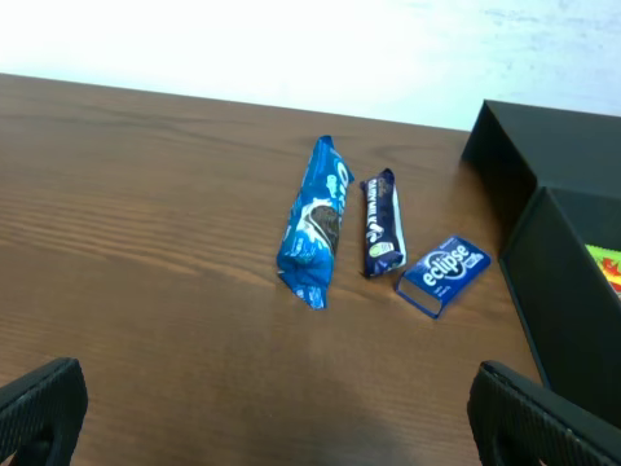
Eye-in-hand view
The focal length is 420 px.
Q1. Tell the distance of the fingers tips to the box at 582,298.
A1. 0.246m

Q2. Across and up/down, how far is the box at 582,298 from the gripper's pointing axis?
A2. 0.188m right, then 0.074m down

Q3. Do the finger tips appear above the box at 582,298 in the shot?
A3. no

